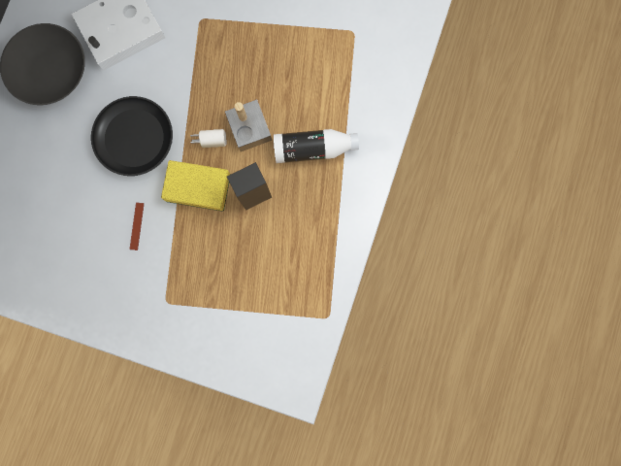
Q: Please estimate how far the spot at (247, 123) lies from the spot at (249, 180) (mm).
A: 155 millimeters
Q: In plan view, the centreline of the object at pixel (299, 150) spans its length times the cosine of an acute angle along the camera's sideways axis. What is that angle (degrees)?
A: 5°
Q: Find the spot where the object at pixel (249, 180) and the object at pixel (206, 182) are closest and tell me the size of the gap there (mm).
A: 16 millimeters
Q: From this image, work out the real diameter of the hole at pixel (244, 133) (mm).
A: 28 millimeters
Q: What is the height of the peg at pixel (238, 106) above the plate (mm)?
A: 59 millimeters
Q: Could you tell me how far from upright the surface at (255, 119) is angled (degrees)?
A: 90°
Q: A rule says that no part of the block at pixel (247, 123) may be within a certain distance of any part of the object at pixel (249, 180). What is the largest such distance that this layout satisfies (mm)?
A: 61 millimeters
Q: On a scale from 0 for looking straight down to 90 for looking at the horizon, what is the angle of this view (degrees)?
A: 7°
